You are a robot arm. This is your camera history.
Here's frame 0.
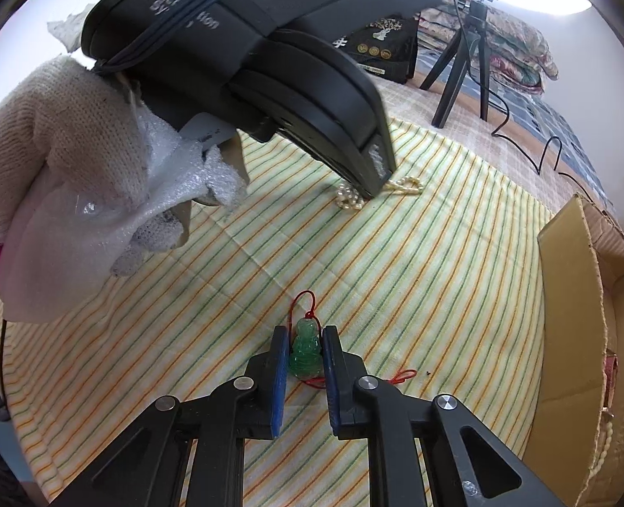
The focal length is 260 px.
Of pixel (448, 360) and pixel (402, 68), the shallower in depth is pixel (448, 360).
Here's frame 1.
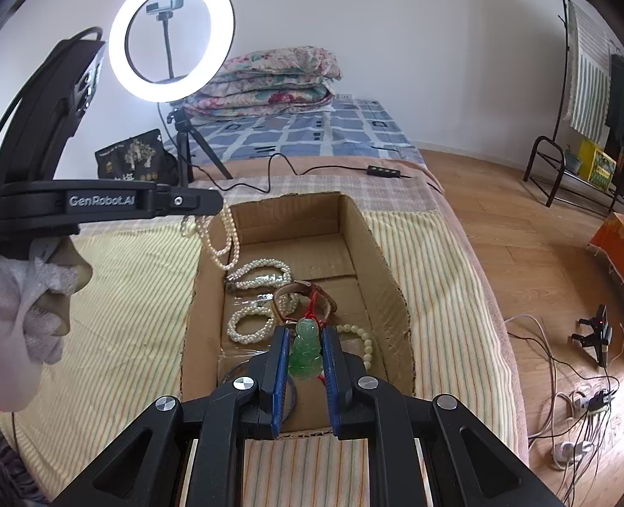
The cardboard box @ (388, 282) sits 21.8 cm from the camera.
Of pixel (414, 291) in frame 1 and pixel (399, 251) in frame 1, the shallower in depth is pixel (414, 291) in frame 1.
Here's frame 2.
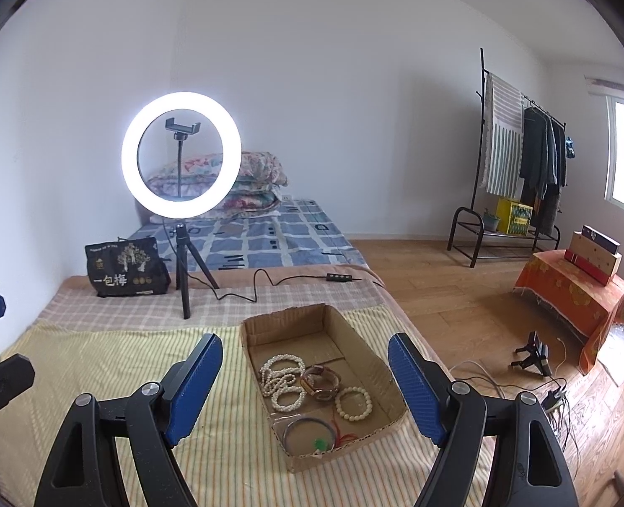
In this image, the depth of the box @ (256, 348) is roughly 42.5 cm.
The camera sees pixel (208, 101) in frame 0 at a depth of 6.5 cm.
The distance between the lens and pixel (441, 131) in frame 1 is 141.5 cm.
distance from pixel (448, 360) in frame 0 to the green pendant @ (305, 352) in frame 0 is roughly 7.8 cm
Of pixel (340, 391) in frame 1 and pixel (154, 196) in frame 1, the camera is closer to pixel (340, 391) in frame 1.
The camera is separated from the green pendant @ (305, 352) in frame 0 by 11.0 cm.
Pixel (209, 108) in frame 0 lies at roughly 7.2 cm from the camera.
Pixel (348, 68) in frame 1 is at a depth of 123.7 cm.
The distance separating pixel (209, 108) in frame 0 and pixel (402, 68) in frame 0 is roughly 37.8 cm.
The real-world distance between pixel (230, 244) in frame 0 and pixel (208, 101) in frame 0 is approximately 9.7 cm.
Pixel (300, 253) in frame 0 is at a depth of 14.8 cm.
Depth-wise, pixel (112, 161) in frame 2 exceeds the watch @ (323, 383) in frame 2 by 44.9 cm.
